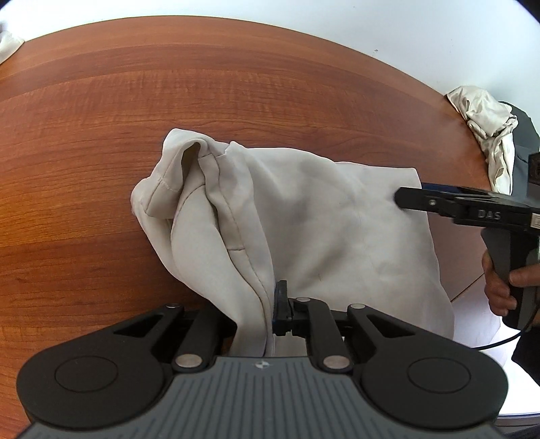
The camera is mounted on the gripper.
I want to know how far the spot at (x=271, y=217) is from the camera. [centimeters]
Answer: Approx. 15.2 centimeters.
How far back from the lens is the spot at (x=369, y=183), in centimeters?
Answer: Approx. 21.5 centimeters.
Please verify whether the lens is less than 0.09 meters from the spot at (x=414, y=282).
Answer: Nope.
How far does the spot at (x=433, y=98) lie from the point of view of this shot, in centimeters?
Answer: Approx. 46.1 centimeters.
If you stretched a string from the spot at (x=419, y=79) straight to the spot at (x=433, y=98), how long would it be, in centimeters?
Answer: Approx. 6.5 centimeters.
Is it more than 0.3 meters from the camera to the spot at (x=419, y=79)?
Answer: Yep.
